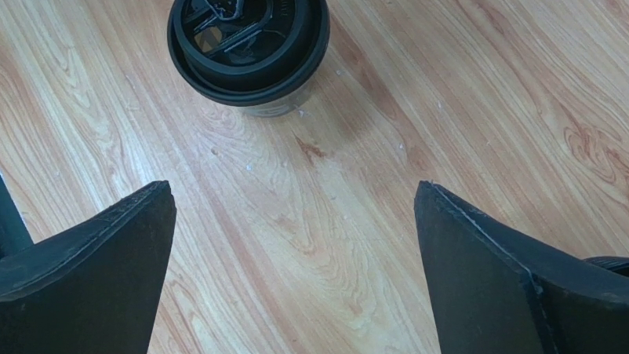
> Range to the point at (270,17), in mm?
It's roughly 252mm from the lens.
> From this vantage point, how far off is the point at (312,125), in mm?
Maybe 359mm.
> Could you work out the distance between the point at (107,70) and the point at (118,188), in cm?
approx 9.1cm
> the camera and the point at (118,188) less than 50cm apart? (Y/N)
Y.
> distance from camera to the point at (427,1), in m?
I'd estimate 0.366m.
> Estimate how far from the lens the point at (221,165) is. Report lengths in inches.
Maybe 14.1in.
